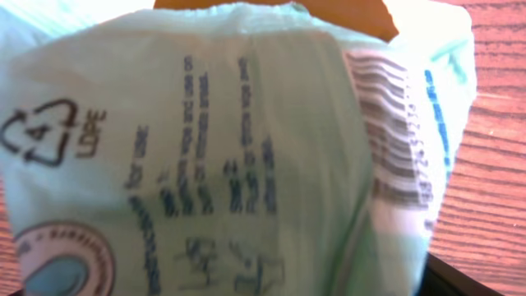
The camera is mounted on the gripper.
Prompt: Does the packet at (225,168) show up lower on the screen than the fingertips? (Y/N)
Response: N

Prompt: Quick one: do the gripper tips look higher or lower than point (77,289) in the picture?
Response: higher

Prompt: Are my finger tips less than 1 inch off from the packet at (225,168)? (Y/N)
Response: N

